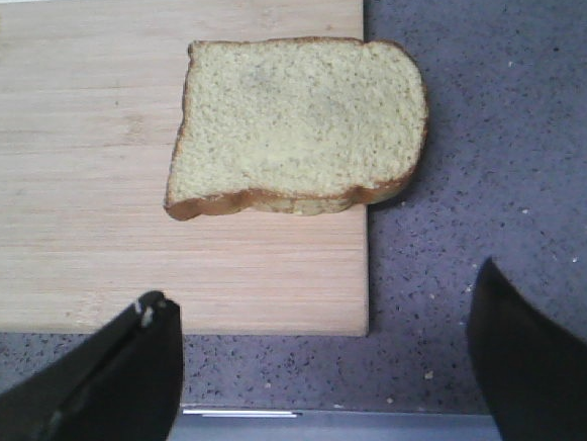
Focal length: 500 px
[INFO] fingertip-to-bread located at (306, 126) distance: 17cm.
